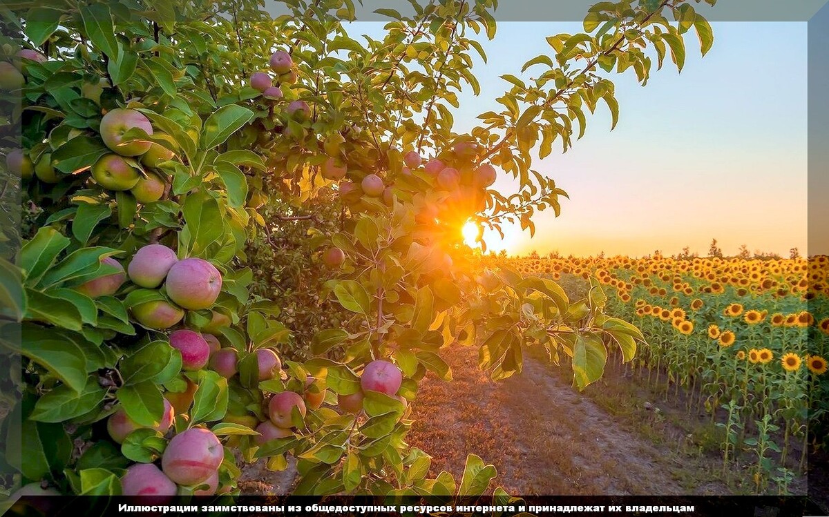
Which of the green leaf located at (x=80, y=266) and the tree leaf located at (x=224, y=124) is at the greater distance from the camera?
tree leaf
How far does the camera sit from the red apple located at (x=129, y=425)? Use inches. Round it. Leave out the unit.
21
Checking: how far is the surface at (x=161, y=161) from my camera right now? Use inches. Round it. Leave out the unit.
25
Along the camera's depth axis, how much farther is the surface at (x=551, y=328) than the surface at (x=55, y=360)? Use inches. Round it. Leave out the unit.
11
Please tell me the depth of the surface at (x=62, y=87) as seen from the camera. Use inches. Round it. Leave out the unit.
25
